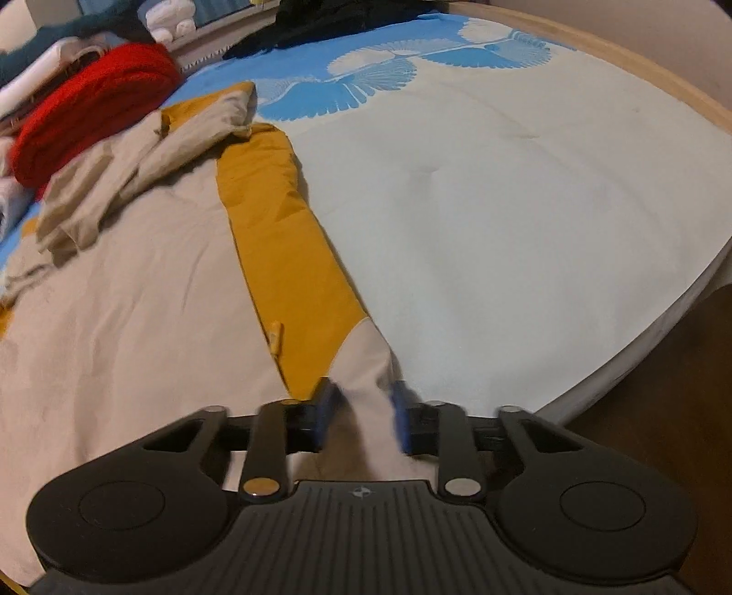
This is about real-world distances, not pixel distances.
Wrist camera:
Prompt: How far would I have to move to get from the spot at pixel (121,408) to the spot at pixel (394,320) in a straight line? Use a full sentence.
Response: Measured point to point, the spot at pixel (121,408) and the spot at pixel (394,320) are 203 millimetres apart.

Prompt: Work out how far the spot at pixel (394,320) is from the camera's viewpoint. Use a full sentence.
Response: In camera coordinates, the spot at pixel (394,320) has a depth of 198 millimetres.

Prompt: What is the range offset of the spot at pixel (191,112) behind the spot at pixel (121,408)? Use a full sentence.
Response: The front-to-back separation from the spot at pixel (121,408) back to the spot at pixel (191,112) is 264 millimetres.

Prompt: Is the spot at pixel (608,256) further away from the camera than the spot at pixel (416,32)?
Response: nope

